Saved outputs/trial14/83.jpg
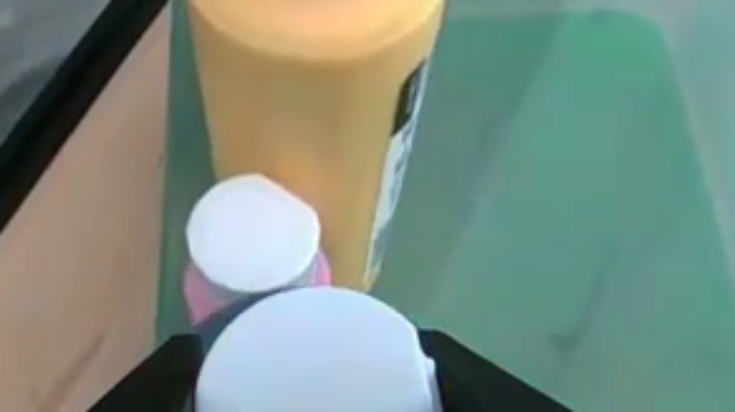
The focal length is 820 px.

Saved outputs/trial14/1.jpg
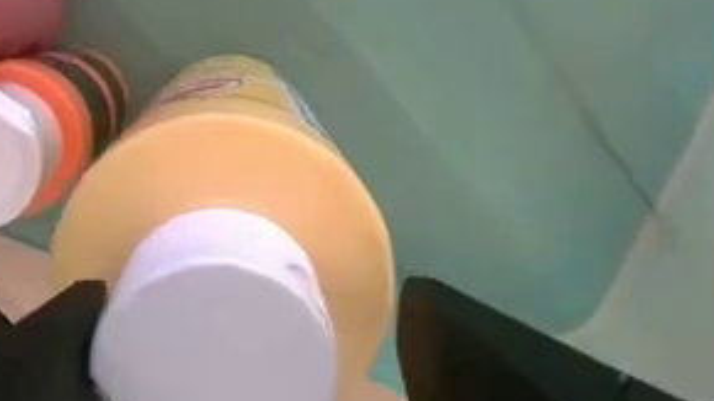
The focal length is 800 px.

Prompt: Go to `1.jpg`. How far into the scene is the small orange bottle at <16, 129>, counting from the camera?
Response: 136 millimetres.

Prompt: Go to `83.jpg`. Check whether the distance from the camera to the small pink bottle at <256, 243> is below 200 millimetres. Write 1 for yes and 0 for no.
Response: 1

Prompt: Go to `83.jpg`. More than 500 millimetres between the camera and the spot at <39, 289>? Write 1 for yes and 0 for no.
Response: 0

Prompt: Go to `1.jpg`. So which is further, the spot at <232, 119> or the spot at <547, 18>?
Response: The more distant is the spot at <547, 18>.

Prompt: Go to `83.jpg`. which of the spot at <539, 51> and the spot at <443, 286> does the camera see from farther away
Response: The spot at <539, 51> is further.

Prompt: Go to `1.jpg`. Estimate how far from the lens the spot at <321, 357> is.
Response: That's 87 millimetres.

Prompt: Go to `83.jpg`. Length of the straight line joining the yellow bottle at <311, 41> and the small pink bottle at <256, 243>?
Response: Around 43 millimetres.

